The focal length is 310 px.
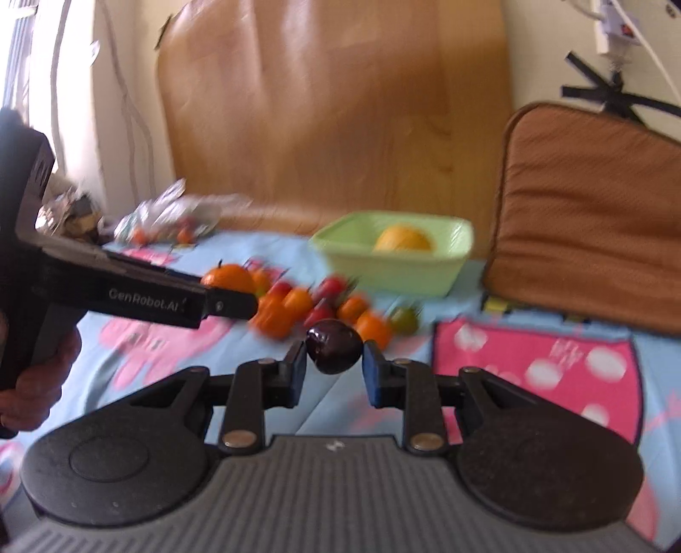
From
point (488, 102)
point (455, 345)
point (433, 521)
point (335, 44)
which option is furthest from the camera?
point (335, 44)

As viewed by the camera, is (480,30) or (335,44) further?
(335,44)

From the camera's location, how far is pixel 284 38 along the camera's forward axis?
0.436 metres

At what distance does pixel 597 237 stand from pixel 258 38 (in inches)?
25.38

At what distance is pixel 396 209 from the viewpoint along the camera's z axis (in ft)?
1.634

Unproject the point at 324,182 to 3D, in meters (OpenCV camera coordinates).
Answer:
(-0.013, -0.158, 0.537)

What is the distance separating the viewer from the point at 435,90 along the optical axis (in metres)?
0.368

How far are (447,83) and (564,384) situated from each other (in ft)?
1.252

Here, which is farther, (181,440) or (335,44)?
(335,44)

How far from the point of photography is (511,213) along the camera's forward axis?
0.387 meters

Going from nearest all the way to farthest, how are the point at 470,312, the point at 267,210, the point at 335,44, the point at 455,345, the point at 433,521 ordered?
1. the point at 433,521
2. the point at 455,345
3. the point at 470,312
4. the point at 335,44
5. the point at 267,210

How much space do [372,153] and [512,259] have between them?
0.862ft

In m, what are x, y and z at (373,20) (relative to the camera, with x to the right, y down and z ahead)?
(0.061, -0.371, 0.354)

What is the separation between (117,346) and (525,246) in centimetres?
51.4

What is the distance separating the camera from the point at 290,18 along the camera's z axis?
1.353ft

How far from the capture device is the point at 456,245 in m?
0.373

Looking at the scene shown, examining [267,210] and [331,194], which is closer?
[331,194]

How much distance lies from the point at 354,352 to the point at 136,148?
0.924 m

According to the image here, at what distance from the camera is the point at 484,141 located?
1.243 ft

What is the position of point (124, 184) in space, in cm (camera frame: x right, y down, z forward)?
(-59.8, -25.5, 74.7)

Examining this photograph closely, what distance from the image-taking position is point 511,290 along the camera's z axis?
0.303 metres

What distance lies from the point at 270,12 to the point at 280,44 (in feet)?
0.253

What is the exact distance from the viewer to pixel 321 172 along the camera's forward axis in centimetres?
53.0
